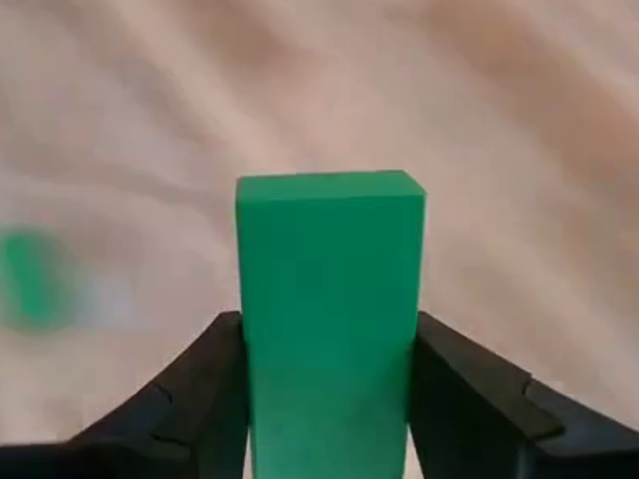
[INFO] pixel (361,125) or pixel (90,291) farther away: pixel (90,291)
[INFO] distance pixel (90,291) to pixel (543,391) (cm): 28.9
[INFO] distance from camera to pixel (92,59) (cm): 31.6
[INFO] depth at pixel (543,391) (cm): 7.4
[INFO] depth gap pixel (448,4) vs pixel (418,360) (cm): 16.0
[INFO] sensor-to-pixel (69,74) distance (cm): 32.2
